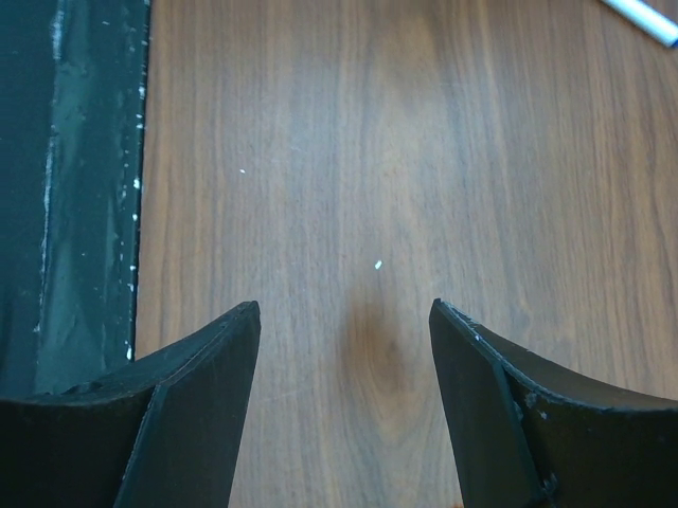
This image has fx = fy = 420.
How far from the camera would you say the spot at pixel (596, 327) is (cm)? Around 25.9 cm.
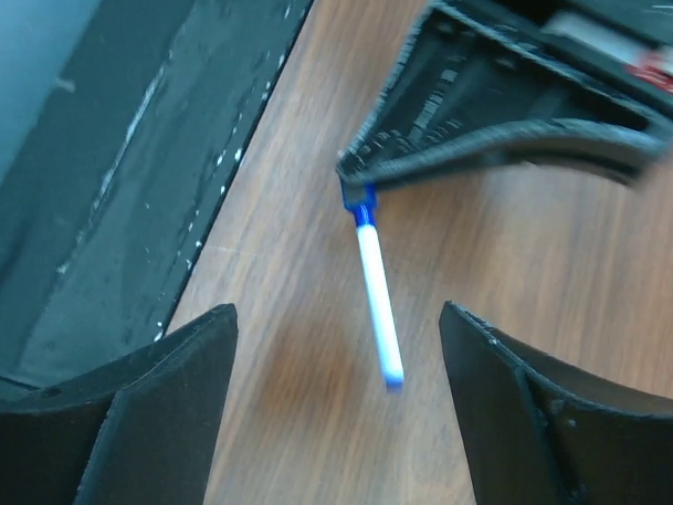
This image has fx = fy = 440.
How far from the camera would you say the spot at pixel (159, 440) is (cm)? Around 8.7 cm.
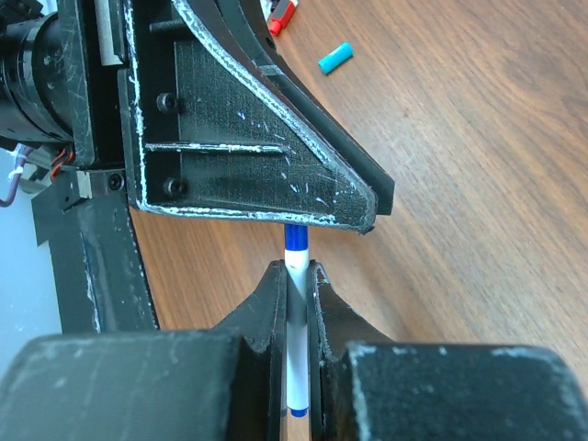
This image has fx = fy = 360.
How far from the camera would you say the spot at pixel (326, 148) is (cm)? Around 11.0 cm.
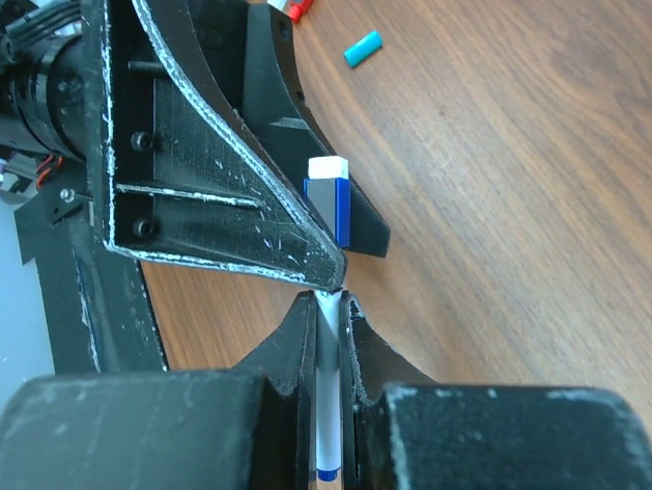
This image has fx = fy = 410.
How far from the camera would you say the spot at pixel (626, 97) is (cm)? Around 25.0 cm.
